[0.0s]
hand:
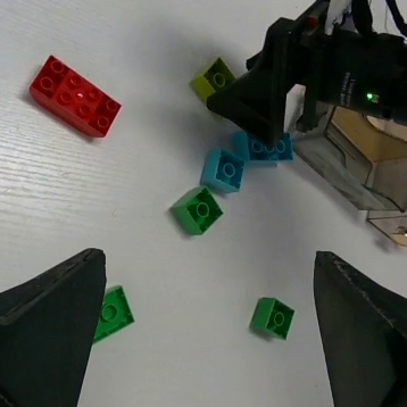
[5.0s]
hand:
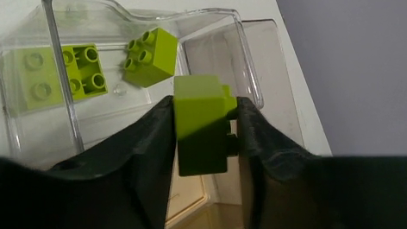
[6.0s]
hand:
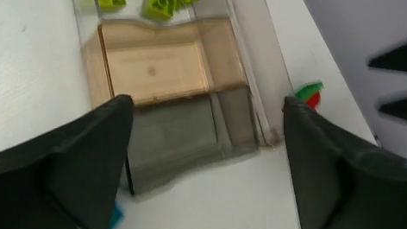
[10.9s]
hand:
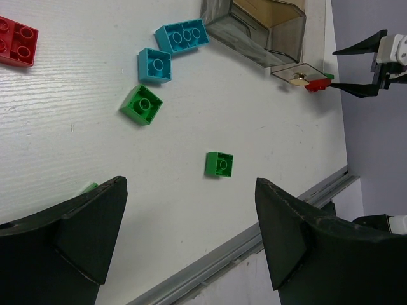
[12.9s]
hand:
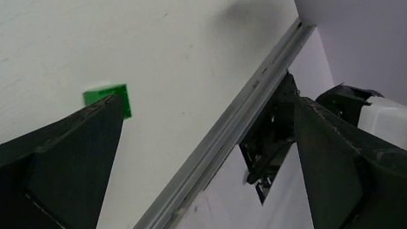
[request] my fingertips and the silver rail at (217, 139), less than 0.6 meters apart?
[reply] Yes
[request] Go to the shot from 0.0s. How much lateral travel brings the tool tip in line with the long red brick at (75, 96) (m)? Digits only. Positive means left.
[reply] 0.11
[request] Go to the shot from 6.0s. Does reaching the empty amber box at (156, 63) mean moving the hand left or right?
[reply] left
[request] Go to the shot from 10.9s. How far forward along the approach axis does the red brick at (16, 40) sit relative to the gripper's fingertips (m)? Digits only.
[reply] 0.12
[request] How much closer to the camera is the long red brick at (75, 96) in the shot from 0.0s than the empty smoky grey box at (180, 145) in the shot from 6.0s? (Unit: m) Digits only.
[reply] 0.06
